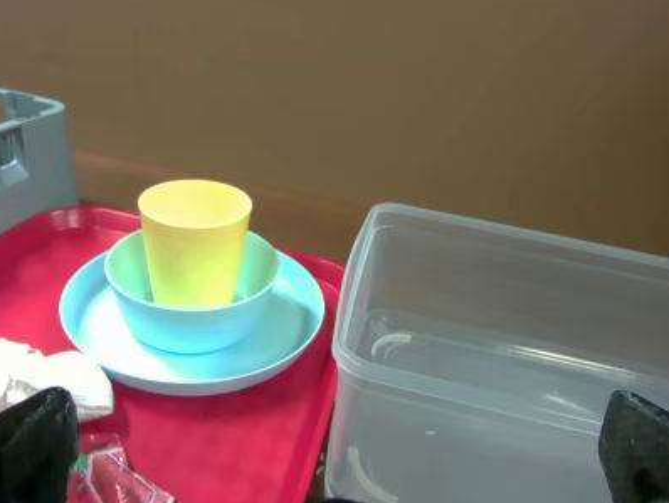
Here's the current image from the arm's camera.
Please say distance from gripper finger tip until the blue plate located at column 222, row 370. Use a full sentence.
From the end effector fingertips to the blue plate located at column 222, row 370 it is 271 millimetres.
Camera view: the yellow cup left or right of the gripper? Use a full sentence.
With respect to the fingers, the yellow cup is located on the left.
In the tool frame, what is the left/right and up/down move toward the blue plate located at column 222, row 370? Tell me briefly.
You'd move 76 millimetres to the left and 163 millimetres down.
